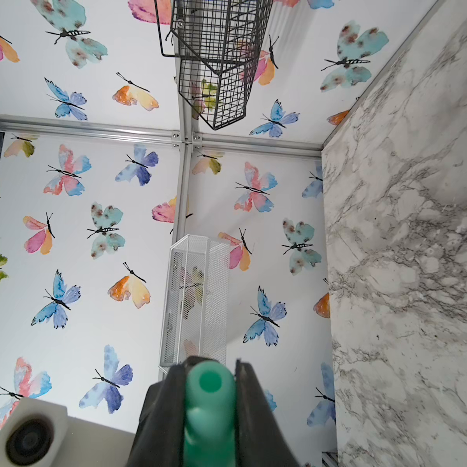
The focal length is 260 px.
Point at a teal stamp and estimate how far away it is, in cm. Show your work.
Pixel: (208, 404)
Endpoints: (185, 413), (235, 413)
Size in the image = 235 − 185 = 50 px
Real size ≈ 1.5 cm
Distance = focal length × real size / size in the image = 260 × 1.5 / 50 = 7.8 cm
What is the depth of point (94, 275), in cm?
70.5
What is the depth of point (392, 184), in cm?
45.3
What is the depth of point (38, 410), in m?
0.137
